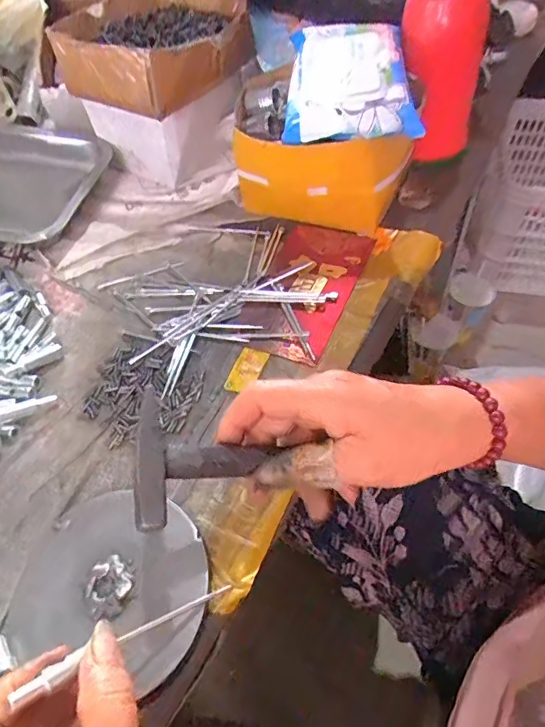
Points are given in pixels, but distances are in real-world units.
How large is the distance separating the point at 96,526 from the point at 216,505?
3.27 inches

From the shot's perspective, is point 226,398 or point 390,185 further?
point 390,185

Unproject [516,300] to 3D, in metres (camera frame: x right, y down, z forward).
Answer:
(0.618, -0.160, 1.208)

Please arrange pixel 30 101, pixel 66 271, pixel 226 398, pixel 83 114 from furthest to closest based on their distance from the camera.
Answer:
pixel 30 101 → pixel 83 114 → pixel 66 271 → pixel 226 398

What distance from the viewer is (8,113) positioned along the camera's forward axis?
62.2 cm

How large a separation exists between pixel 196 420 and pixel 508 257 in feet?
3.634

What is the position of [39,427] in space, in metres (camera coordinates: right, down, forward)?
(-0.193, 0.053, 0.394)

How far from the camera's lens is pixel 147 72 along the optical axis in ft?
1.441

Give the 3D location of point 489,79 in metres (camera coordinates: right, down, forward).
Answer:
(0.354, -0.463, 0.775)

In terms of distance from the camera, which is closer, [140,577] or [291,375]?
[140,577]

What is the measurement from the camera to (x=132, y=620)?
28.5 cm

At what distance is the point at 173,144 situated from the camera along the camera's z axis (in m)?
0.533

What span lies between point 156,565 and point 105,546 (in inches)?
1.60

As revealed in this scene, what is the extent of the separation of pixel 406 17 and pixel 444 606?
53.8cm

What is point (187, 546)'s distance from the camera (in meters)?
0.312

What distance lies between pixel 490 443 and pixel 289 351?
183 millimetres

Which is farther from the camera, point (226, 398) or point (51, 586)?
point (226, 398)

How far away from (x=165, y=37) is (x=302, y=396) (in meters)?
0.490

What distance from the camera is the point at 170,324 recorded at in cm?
43.7

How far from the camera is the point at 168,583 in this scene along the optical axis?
0.980ft

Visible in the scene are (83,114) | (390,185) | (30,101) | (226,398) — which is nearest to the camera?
(226,398)

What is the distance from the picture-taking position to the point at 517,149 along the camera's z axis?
1368 millimetres

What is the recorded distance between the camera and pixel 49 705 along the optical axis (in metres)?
0.237
